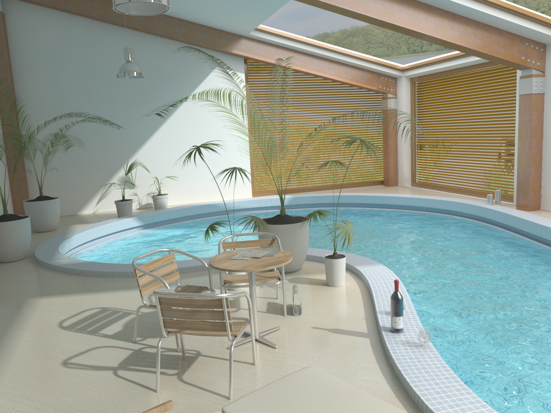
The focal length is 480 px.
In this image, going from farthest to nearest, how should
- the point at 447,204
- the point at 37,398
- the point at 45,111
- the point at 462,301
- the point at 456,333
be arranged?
the point at 45,111 → the point at 447,204 → the point at 462,301 → the point at 456,333 → the point at 37,398

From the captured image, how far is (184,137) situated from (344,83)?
460 cm

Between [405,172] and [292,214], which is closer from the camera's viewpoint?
[292,214]

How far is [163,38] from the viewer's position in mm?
11653

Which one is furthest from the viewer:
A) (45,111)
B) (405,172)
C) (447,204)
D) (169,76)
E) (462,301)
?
(405,172)

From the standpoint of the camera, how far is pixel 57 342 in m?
4.26

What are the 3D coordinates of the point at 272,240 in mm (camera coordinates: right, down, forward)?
(-36, 350, 4882)

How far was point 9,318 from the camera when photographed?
193 inches

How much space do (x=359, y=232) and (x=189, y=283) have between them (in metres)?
4.38

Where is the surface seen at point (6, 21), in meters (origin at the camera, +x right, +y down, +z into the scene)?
(-5.98, -4.11, 10.60)

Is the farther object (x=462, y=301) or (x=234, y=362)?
(x=462, y=301)

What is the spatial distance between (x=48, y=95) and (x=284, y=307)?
29.9ft

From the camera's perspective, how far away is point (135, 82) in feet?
38.0

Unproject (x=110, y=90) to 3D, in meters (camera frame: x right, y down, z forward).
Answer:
(-3.95, -2.78, 11.44)

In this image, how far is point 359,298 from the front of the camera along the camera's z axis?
4946 mm

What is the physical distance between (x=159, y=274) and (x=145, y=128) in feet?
26.9

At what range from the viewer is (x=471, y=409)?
282 cm

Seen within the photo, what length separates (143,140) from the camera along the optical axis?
1183 centimetres

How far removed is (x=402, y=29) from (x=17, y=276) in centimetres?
695

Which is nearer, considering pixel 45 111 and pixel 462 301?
pixel 462 301

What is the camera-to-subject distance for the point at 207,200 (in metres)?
12.5

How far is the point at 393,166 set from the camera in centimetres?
1372

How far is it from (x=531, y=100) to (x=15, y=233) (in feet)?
29.7
